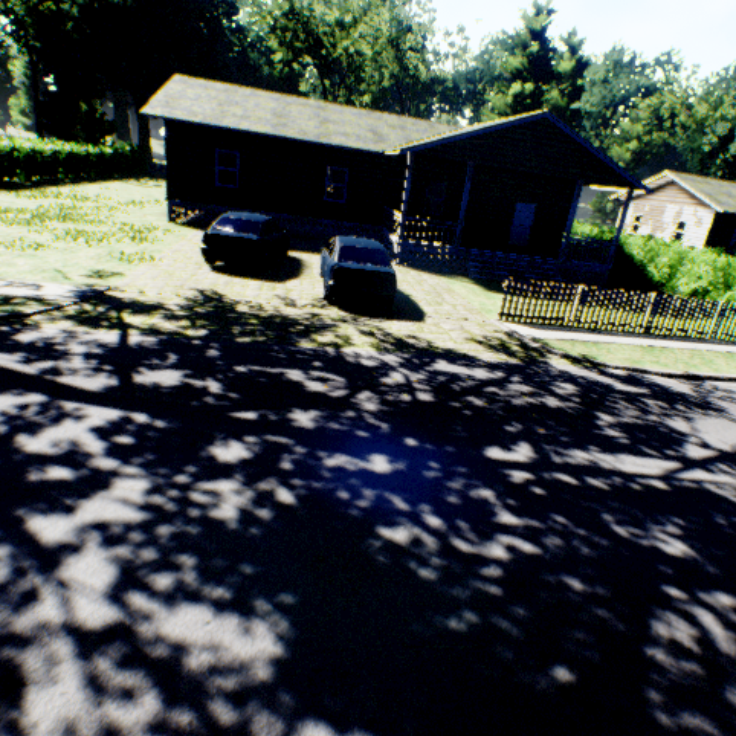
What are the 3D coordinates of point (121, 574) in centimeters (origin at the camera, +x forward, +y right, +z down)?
(437, -207, 176)

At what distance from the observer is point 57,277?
505 inches

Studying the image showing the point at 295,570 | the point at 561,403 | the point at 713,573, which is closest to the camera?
the point at 295,570

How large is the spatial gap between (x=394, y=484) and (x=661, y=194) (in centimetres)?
3929

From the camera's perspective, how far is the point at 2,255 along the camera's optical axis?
14.2 m

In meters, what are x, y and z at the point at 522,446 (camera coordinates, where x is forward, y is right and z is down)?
(7.13, 2.34, 1.17)

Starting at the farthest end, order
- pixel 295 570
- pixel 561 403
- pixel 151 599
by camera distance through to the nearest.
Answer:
pixel 561 403, pixel 295 570, pixel 151 599

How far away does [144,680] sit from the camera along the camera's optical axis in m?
3.55

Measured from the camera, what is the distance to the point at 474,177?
2444 cm

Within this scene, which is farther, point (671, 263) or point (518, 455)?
point (671, 263)

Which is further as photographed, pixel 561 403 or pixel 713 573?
pixel 561 403

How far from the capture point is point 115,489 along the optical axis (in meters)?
5.41

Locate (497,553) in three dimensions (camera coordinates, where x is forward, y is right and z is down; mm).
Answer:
(4985, 1354, 1922)

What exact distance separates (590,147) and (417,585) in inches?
799

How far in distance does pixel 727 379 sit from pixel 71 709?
13.5 m

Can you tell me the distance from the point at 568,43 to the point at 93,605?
76.2 metres

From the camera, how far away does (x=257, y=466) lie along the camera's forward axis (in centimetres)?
604

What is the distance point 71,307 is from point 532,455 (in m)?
9.54

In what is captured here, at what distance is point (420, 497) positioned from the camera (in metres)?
5.77

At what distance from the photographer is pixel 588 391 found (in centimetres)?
951

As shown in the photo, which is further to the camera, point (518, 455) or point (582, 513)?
point (518, 455)

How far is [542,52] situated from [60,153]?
164 feet

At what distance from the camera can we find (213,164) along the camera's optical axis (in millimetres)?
22974
